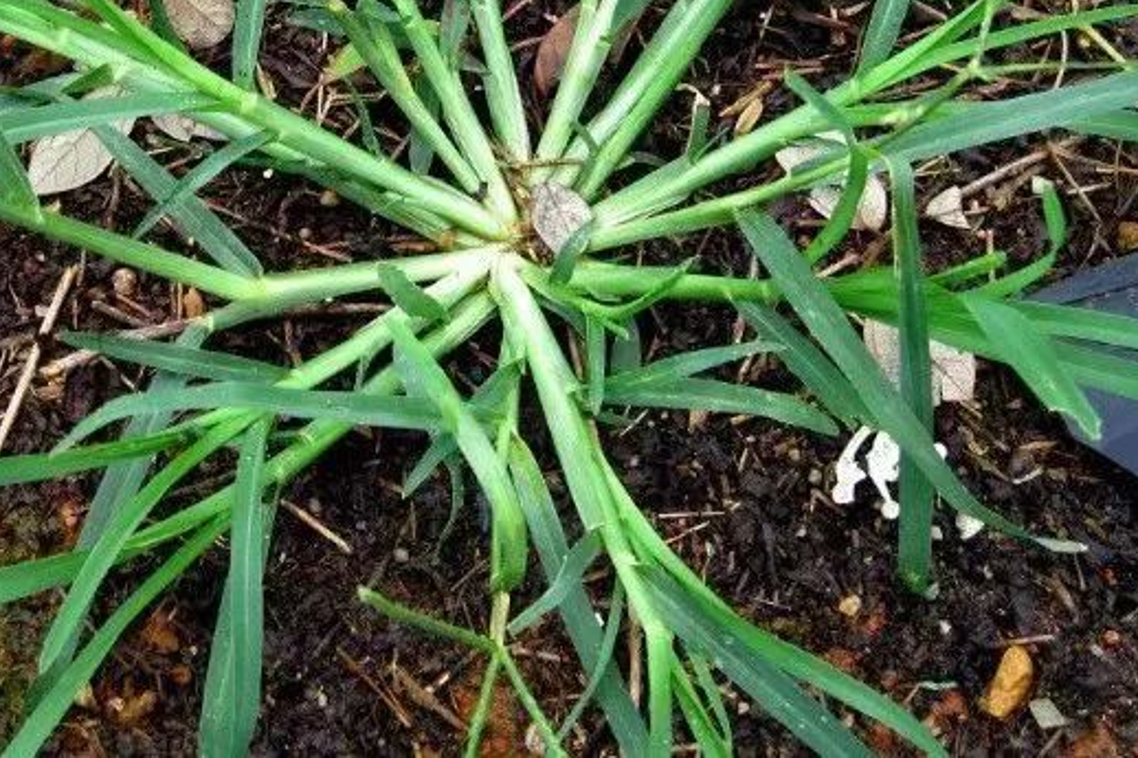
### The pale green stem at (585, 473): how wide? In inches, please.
0.3 inches

